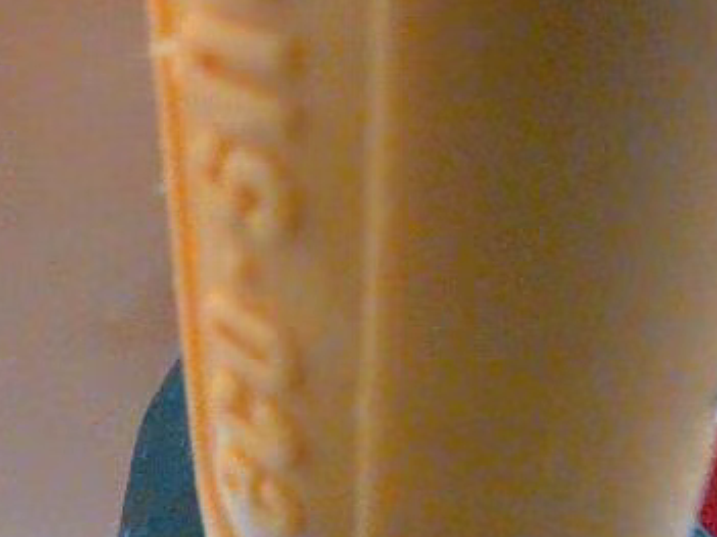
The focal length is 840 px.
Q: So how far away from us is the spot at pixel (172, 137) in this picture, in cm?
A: 6.3 cm
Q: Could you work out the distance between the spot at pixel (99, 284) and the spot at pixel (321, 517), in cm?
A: 63.3 cm
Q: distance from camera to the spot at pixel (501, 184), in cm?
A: 5.1 cm
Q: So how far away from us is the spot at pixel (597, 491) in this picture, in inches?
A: 2.5 in
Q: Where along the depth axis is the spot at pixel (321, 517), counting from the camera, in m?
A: 0.068 m
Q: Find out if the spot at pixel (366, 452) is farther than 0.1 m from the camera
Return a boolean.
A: false
